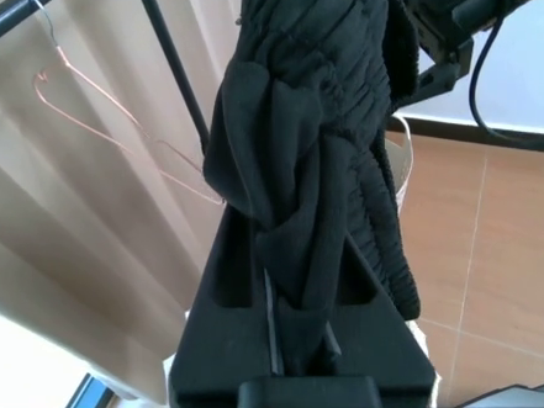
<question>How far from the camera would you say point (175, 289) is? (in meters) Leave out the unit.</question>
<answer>1.193</answer>
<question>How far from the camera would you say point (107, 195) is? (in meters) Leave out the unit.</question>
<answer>0.842</answer>
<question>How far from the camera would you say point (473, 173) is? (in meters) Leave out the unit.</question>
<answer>1.621</answer>
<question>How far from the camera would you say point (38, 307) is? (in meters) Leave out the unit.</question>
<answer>0.742</answer>
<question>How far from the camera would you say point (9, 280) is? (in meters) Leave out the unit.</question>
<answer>0.674</answer>
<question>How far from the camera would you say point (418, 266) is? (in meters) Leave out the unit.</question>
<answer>1.404</answer>
